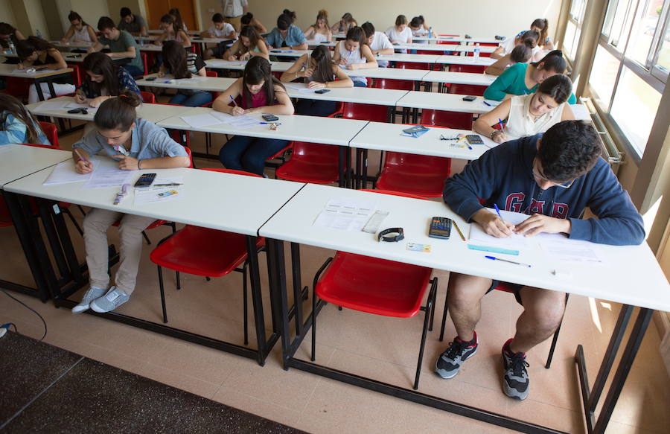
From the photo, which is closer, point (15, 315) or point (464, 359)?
point (464, 359)

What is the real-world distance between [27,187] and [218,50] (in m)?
6.54

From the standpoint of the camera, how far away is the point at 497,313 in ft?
7.83

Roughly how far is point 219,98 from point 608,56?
4.71 m

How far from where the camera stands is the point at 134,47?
6.28m

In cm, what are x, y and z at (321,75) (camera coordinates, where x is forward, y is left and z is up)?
(416, 13, 137)

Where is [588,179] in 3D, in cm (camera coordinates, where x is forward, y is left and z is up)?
(168, -99, 15)

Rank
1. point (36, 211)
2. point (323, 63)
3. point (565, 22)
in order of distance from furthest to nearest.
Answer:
point (565, 22)
point (323, 63)
point (36, 211)

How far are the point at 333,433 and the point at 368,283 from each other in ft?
2.03

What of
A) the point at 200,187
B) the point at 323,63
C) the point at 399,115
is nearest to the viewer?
the point at 200,187

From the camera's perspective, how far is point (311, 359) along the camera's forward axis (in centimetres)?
207

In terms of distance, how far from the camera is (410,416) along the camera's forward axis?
5.89 feet

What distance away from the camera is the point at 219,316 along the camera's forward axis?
2.37 metres

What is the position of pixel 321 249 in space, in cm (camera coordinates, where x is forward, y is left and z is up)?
(297, 10, -23)

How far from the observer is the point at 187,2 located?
11148 millimetres

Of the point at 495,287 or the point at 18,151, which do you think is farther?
the point at 18,151

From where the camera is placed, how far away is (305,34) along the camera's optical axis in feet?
26.9

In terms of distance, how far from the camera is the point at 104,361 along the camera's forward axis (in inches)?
81.4

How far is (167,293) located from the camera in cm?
255

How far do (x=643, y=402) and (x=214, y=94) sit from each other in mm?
4224

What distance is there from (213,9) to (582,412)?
39.6 ft

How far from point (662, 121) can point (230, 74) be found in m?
5.57

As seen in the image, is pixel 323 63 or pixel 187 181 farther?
pixel 323 63
